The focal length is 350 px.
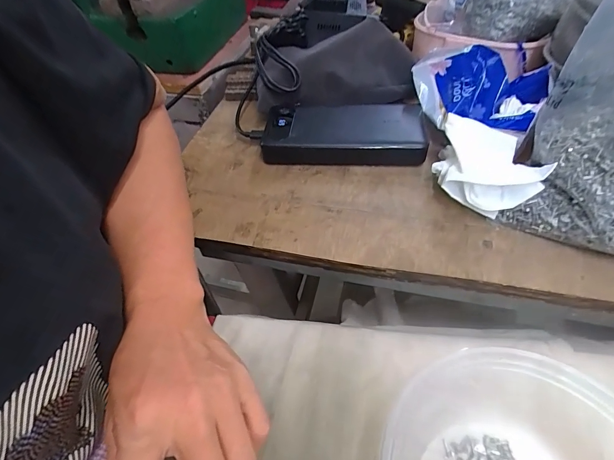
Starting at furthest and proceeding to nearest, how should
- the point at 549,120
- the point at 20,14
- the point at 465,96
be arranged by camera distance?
1. the point at 465,96
2. the point at 549,120
3. the point at 20,14

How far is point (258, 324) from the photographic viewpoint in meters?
0.271

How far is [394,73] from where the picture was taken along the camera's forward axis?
39.1 centimetres

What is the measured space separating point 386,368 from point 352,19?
15.17 inches

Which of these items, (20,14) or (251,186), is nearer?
(20,14)

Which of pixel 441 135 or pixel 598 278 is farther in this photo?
pixel 441 135

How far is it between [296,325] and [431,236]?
0.127m

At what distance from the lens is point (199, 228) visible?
0.291 metres

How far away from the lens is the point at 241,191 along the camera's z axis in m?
0.320

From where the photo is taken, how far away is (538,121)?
0.923 feet

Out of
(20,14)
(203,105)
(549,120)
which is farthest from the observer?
(203,105)

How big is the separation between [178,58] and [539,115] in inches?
19.59

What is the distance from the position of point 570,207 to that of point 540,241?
0.101 ft

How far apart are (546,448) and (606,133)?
217 mm

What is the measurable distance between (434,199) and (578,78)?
0.133 meters

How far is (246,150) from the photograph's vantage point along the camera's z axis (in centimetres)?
36.0

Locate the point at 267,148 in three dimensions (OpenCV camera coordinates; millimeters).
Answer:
(-39, -79, 337)

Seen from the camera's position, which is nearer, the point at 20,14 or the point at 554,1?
the point at 20,14

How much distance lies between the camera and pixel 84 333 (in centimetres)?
17.4

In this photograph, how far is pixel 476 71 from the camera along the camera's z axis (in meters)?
0.318

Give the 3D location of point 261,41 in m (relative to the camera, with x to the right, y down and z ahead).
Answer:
(-0.048, -0.201, 0.371)

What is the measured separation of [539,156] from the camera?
0.903ft

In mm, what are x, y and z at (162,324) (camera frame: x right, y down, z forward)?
(-89, 59, 215)
